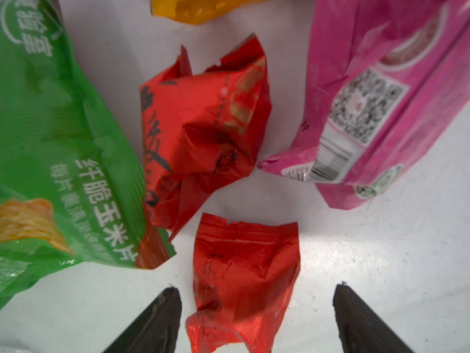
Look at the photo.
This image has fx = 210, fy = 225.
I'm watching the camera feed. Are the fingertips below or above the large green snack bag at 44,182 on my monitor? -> below
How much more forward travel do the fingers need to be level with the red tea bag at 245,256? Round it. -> 0.01 m
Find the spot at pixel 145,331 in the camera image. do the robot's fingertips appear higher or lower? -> higher
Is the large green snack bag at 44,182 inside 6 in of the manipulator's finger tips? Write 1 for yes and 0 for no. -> 1
